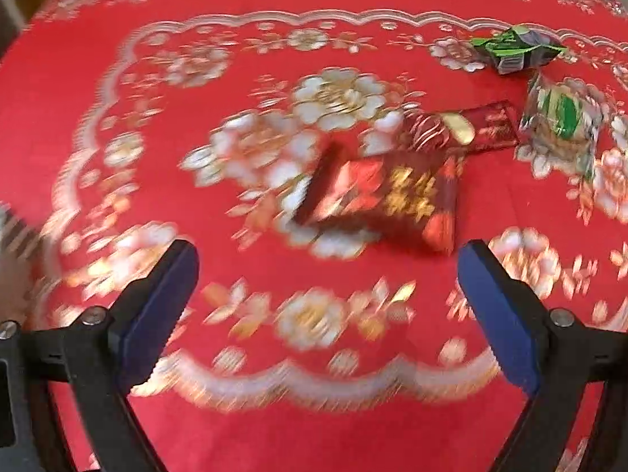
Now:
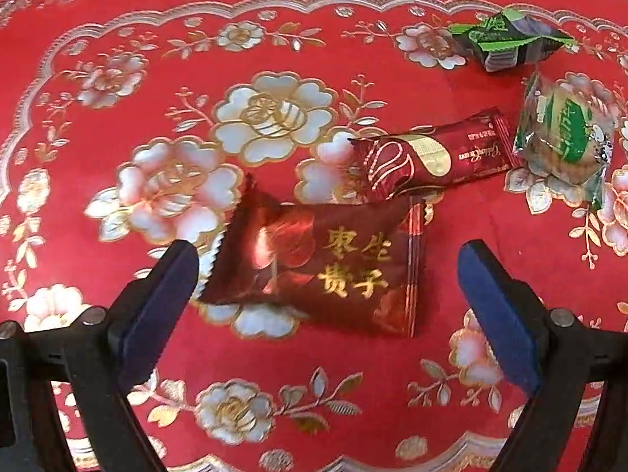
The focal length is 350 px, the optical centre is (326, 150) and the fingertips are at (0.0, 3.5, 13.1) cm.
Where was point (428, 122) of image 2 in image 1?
[456, 107]
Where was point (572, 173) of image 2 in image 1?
[566, 149]
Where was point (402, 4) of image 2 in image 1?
[433, 22]
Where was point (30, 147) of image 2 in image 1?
[118, 116]
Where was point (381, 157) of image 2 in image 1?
[423, 127]
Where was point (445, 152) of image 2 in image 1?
[470, 127]
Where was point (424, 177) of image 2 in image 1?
[455, 143]
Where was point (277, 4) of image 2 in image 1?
[334, 17]
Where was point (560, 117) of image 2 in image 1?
[556, 105]
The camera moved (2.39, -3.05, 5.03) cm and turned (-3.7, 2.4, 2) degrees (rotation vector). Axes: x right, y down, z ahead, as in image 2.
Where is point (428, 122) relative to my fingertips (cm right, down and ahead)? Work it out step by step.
Match in image 1: (456, 107)
Lens distortion: small
Corrected for the turn = (456, 107) rotated by (3.7, -2.4, -2) degrees = (439, 80)
Shift in y = 80 - 122 = -42 px
Pixels from centre = 80 - 150 = -70 px
Depth = (focal length * move down - pixels from centre * move ahead) / shift = (350 * (-3.05) - (-70) * 5.03) / (-42) = (-1067.5 - (-352.1)) / (-42) = -715.4 / (-42) = 17.0 cm
Right of the camera ≈ 5.2 cm
Down from the camera ≈ -1.4 cm
Offset = (right, down, depth) - fingertips = (5.2, -1.4, 17.0) - (0.0, 3.5, 13.1) = (5.2, -4.9, 3.9) cm
Between the fingers? no
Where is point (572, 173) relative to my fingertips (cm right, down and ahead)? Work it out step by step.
Match in image 1: (566, 149)
Lens distortion: too large to triangulate
Depth by eye ≈ 14.5 cm
Right of the camera ≈ 12.4 cm
Down from the camera ≈ 1.2 cm
Offset = (right, down, depth) - fingertips = (12.4, 1.2, 14.5) - (0.0, 3.5, 13.1) = (12.4, -2.3, 1.4) cm
Between the fingers? no
